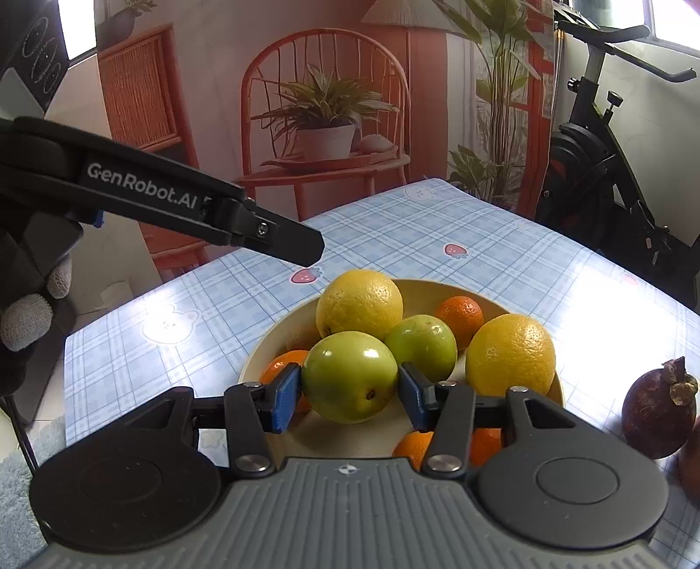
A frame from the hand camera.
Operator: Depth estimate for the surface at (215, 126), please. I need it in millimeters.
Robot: The camera is separated from the surface at (215, 126) by 657 millimeters.
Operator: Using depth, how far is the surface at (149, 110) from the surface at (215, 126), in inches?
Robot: A straight line from the surface at (149, 110) to the surface at (215, 126) would be 7.0 inches long.
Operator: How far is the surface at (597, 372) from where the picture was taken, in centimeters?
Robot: The camera sees the surface at (597, 372) at a depth of 18.7 centimeters.
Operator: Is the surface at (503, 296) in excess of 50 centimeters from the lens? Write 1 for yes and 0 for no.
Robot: 0
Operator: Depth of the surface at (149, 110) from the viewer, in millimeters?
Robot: Measured from the camera, the surface at (149, 110) is 586 millimeters away.
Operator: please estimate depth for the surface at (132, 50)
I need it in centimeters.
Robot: The z-distance from the camera to the surface at (132, 50) is 48.2 centimeters.
